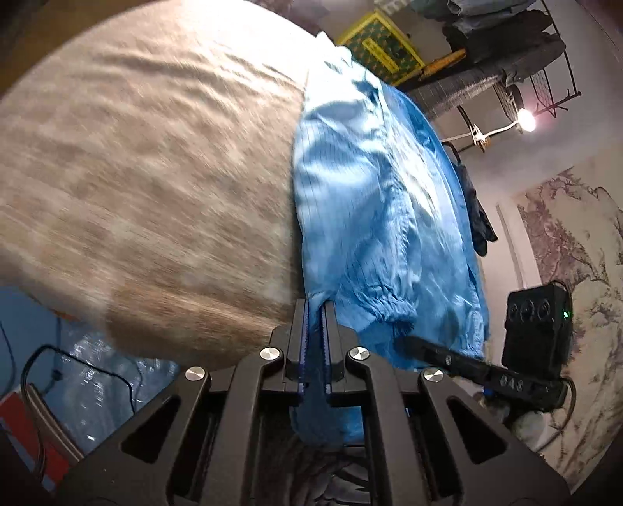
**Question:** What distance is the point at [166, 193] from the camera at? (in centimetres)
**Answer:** 11.9 cm

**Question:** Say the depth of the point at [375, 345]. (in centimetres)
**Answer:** 16.7 cm

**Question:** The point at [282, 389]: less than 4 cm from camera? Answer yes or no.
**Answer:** No

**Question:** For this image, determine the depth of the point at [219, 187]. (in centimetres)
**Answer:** 14.3 cm

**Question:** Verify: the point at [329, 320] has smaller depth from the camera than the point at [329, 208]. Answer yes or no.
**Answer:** Yes

